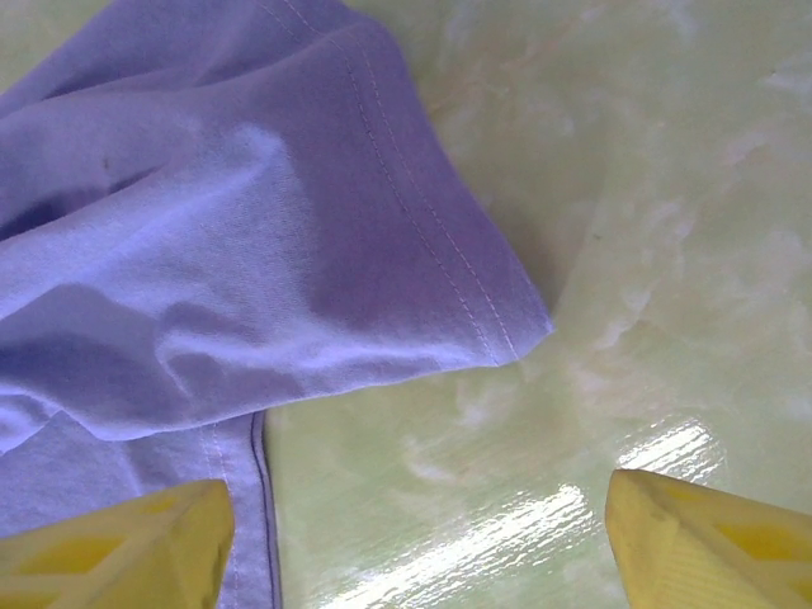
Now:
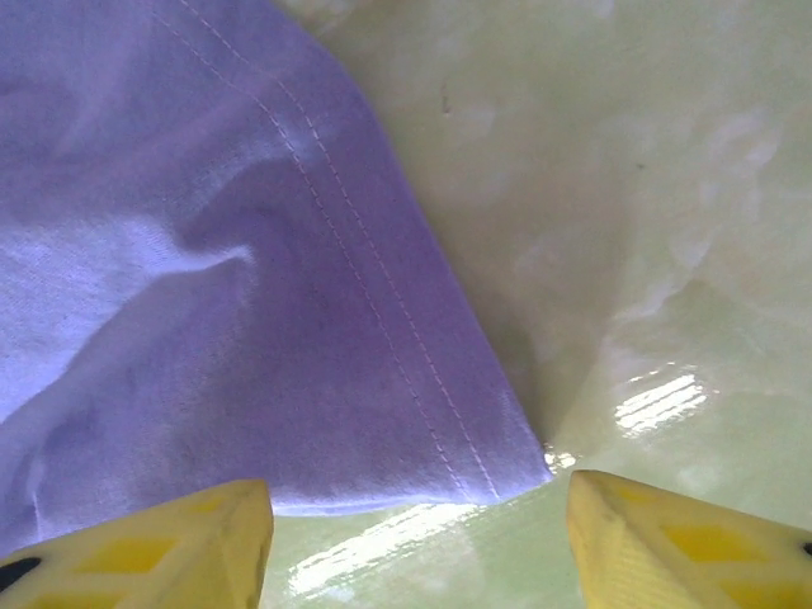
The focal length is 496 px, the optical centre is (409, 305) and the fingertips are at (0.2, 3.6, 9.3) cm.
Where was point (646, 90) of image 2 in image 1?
[599, 184]
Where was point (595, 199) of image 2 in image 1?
[566, 260]
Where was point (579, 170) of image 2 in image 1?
[553, 239]
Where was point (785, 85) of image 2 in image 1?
[696, 183]
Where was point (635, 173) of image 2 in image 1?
[594, 241]
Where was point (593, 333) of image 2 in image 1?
[567, 360]
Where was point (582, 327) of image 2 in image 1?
[559, 356]
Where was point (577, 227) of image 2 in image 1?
[553, 280]
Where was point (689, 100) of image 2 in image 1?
[630, 191]
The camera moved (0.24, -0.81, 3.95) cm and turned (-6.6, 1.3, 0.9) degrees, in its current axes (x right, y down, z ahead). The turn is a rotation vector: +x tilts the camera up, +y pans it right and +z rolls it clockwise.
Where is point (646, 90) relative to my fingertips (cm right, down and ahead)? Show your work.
In image 1: (599, 184)
Lens distortion: small
Without the rotation = (599, 184) rotated by (6.6, -1.3, -0.9) degrees = (590, 120)
Shift in x = 590 - 646 = -56 px
Pixels from centre = 590 - 409 = 181 px
Depth = (focal length × move right - pixels from centre × move ahead) / shift = (496 × 0.24 - 181 × 3.95) / (-56) = (119.04 - 714.95) / (-56) = -595.91 / (-56) = 10.6 cm
Right of the camera = (x - centre x) × depth / focal length = (646 - 409) × 10.6 / 496 = 5.1 cm
Down from the camera = (y - centre y) × depth / focal length = (90 - 305) × 10.6 / 496 = -4.6 cm
From the fingertips = (right, down, depth) - fingertips = (5.1, -4.6, 10.6) - (0.2, 3.6, 9.3) = (4.9, -8.2, 1.3) cm
Would the fingertips close on that exact spot? no
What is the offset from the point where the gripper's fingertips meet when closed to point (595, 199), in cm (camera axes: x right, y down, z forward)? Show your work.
In image 1: (566, 260)
Lens distortion: small
Without the rotation = (566, 260) rotated by (6.6, -1.3, -0.9) degrees = (555, 200)
Shift in x = 555 - 595 = -40 px
Pixels from centre = 555 - 409 = 146 px
Depth = (focal length × move right - pixels from centre × move ahead) / shift = (496 × 0.24 - 146 × 3.95) / (-40) = (119.04 - 576.7) / (-40) = -457.66 / (-40) = 11.4 cm
Right of the camera = (x - centre x) × depth / focal length = (595 - 409) × 11.4 / 496 = 4.3 cm
Down from the camera = (y - centre y) × depth / focal length = (199 - 305) × 11.4 / 496 = -2.4 cm
From the fingertips = (right, down, depth) - fingertips = (4.3, -2.4, 11.4) - (0.2, 3.6, 9.3) = (4.1, -6.0, 2.1) cm
Would the fingertips close on that exact spot? no
